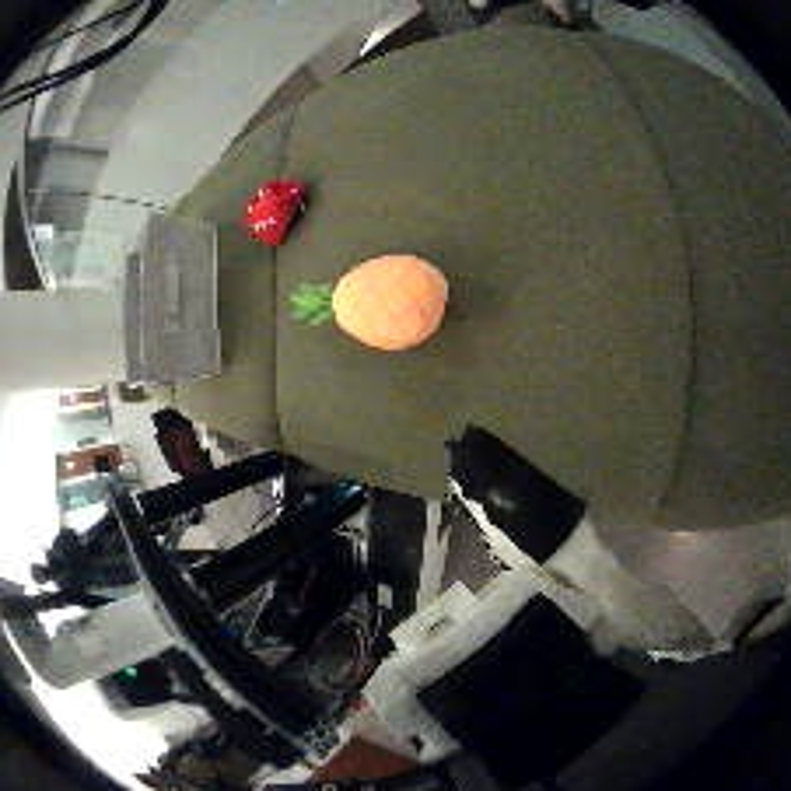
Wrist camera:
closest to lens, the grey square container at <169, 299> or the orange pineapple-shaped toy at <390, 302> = the orange pineapple-shaped toy
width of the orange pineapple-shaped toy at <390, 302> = 7.1 cm
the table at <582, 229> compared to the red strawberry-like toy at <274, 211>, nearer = the table
